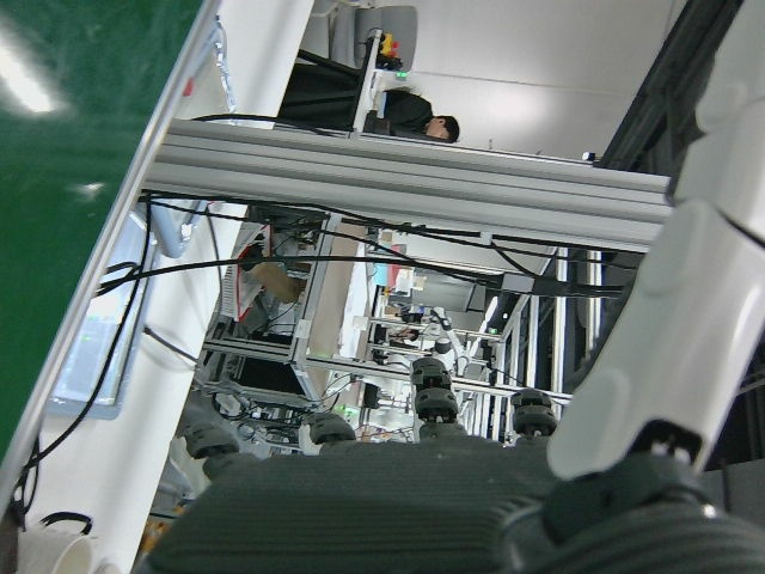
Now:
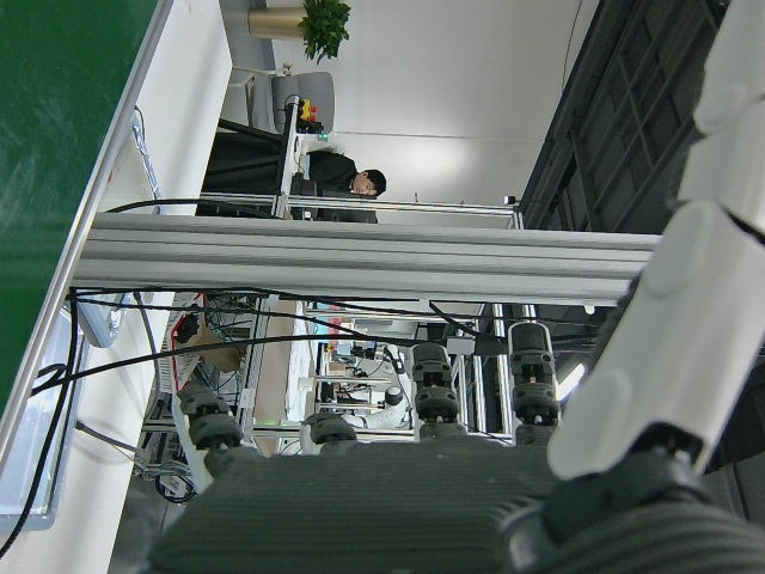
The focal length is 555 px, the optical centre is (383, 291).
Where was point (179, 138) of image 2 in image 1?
[258, 61]
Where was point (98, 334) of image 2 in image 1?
[169, 244]
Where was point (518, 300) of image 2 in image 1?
[583, 242]
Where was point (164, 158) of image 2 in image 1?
[242, 80]
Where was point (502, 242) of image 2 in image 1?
[574, 180]
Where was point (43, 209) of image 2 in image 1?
[123, 97]
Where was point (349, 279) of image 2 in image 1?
[411, 204]
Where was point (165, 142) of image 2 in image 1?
[244, 65]
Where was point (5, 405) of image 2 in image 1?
[80, 277]
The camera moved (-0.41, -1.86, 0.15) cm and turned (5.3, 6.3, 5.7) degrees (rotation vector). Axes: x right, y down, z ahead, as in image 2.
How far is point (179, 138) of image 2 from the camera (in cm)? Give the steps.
In image 1: (258, 61)
Lens distortion: small
With the camera's turn undone = (258, 61) rotated by (-5.3, -6.3, -5.7) degrees = (177, 129)
Parallax in y = 129 − 138 = -9 px, too small to triangulate
Depth by eye ≈ 120.0 cm
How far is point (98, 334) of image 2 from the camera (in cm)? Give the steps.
In image 1: (169, 244)
Lens distortion: small
With the camera's turn undone = (169, 244) rotated by (-5.3, -6.3, -5.7) degrees = (95, 320)
Parallax in y = 320 − 334 = -14 px
Pixels from centre = 320 − 291 = 29 px
Depth = (focal length × move down − pixels from centre × move ahead) ÷ parallax = (555 × (-1.86) − 29 × 0.15) ÷ (-14) = (-1032.3 − 4.35) ÷ (-14) = -1036.65 ÷ (-14) = 74.0 cm
